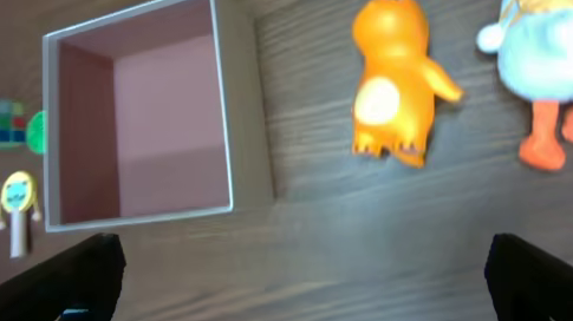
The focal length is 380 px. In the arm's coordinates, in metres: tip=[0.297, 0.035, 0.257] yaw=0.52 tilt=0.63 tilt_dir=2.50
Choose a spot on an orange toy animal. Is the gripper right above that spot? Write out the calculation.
Orange toy animal: pixel (403, 79)
Spot straight below the gripper: (383, 193)
Error right in the picture ≈ 0.023 m
Error up in the picture ≈ 0.091 m
Picture right, in the arm's axes = (cos(yaw), sin(yaw)) = (cos(0.52), sin(0.52)) = (0.868, 0.497)
Picture up, in the arm's axes = (-sin(yaw), cos(yaw)) = (-0.497, 0.868)
Move = error right · picture right + error up · picture up = 0.023 · (0.868, 0.497) + 0.091 · (-0.497, 0.868) = (-0.025, 0.090) m
Goal = tip + move = (0.297, 0.035) + (-0.025, 0.090) = (0.272, 0.125) m
Distance to move = √((-0.025)² + 0.090²) = 0.093 m
Lined up (within 0.02 m)? 0.093 ≥ 0.02, so no
